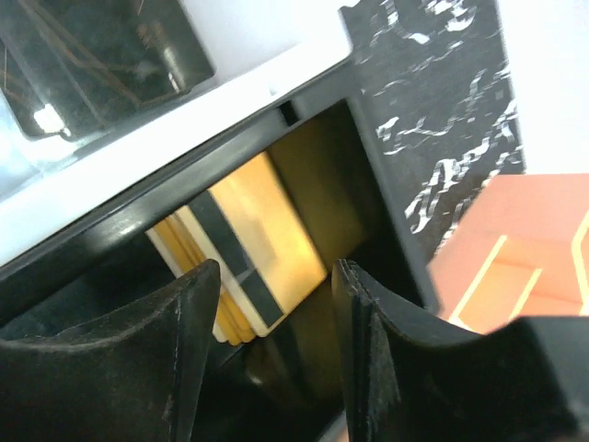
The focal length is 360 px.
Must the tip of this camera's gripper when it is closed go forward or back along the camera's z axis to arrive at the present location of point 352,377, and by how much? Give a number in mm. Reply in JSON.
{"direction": "back", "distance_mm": 29}

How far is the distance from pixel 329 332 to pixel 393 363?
10.9 centimetres

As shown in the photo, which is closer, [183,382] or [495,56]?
[183,382]

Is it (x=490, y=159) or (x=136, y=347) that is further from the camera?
(x=490, y=159)

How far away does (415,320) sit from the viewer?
0.083 m

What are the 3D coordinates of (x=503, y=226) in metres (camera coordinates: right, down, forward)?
(0.165, 0.001, 0.284)

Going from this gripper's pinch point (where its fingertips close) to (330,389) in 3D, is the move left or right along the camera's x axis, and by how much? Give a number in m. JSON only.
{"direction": "right", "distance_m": 0.023}

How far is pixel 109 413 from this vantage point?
0.201 ft

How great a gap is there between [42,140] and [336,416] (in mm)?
151

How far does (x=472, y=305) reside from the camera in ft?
0.903

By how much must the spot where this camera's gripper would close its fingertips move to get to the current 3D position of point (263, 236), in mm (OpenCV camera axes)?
(-8, -11, 36)

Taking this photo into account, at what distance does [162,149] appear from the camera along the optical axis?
0.089 metres

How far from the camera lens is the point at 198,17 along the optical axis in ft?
0.467

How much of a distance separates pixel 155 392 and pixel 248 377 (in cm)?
10.6

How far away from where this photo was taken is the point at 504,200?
0.305 meters

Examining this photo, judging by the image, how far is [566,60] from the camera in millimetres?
318

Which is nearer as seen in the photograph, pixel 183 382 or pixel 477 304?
pixel 183 382

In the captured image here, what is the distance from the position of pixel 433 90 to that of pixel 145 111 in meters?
0.218

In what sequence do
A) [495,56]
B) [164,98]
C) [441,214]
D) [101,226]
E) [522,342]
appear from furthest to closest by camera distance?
[495,56], [441,214], [164,98], [101,226], [522,342]

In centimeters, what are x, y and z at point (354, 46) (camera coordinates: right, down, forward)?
(3.7, -11.1, 22.4)

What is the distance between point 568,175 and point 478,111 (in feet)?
0.289

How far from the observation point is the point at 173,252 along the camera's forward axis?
0.542 feet

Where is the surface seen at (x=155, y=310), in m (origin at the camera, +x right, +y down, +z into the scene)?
(-0.035, 0.022, 0.091)

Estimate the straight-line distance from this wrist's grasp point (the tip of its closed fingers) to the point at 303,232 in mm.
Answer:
53

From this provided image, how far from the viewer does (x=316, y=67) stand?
0.112 meters

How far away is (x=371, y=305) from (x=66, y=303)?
123 millimetres

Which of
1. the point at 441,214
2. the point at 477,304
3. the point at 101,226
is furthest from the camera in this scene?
the point at 441,214
